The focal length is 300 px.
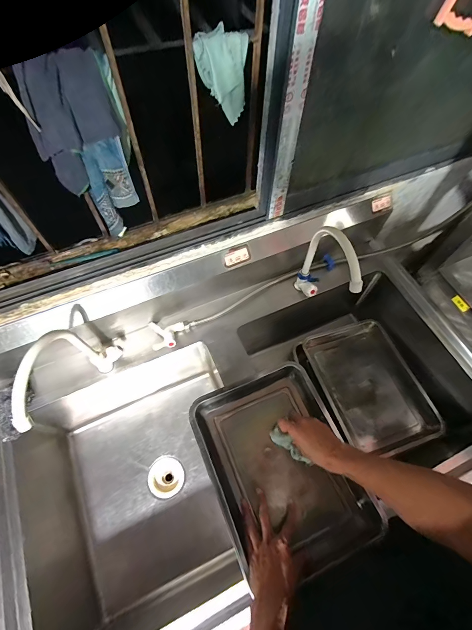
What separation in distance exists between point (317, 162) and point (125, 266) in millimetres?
529

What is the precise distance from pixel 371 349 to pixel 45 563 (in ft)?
3.329

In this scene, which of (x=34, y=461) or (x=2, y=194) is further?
(x=34, y=461)

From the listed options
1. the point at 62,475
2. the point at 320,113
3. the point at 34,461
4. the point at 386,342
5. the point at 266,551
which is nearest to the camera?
the point at 266,551

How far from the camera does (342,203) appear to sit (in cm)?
83.8

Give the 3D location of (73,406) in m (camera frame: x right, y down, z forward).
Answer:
(-0.506, 0.284, 0.949)

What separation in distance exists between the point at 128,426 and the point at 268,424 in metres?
0.526

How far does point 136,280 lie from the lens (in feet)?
2.352

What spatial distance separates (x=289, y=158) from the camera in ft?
2.113

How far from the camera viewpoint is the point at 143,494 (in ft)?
2.920

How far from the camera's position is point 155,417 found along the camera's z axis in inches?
40.05

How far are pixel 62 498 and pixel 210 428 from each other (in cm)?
47.2

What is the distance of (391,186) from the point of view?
0.873 m

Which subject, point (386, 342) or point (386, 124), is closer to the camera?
point (386, 124)

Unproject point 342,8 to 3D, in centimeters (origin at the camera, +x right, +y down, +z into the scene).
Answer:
(16.8, -48.4, 48.2)

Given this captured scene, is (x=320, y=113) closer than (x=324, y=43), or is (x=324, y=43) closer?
(x=324, y=43)

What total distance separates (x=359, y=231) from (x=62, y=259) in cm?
86.7

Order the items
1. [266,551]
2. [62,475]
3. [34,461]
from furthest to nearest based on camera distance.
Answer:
1. [62,475]
2. [34,461]
3. [266,551]

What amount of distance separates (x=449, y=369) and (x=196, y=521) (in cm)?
89.6

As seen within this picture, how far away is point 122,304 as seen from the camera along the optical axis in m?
0.743

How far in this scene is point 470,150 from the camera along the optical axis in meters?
0.922

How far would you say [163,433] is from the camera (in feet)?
3.289

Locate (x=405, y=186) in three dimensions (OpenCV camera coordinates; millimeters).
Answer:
(495, -377, 890)
